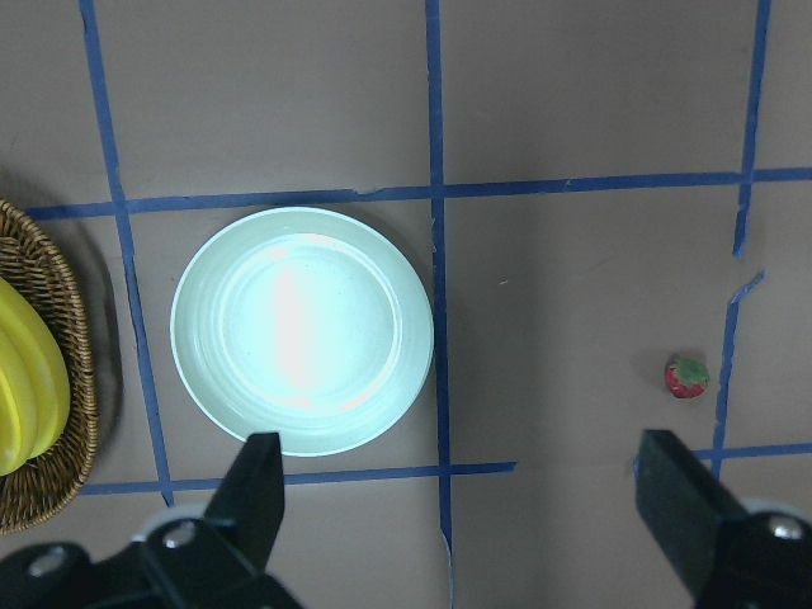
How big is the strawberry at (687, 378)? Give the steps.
Real size ≈ 3.2 cm
Edge pixels: (687, 358), (687, 397)
Apparent size = 397 − 358 = 39 px
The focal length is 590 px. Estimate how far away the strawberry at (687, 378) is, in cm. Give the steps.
Distance from the camera = focal length × real size / apparent size = 590 × 3.2 / 39 = 48.4 cm
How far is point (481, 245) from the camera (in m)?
0.462
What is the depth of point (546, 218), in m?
0.458
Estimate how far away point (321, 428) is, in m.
0.482
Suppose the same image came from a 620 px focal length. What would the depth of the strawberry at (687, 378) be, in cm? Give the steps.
Distance from the camera = focal length × real size / apparent size = 620 × 3.2 / 39 = 50.9 cm
